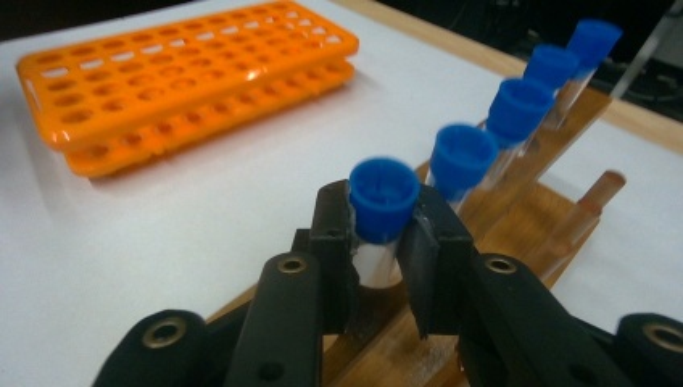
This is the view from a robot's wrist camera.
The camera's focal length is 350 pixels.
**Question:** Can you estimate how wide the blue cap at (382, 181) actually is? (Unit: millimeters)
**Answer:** 14

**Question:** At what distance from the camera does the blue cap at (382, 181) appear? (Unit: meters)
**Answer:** 0.085

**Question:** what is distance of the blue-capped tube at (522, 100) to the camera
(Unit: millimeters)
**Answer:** 109

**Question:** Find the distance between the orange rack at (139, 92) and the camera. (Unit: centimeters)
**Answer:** 23.7

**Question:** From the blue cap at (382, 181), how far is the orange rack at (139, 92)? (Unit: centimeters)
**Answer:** 22.1

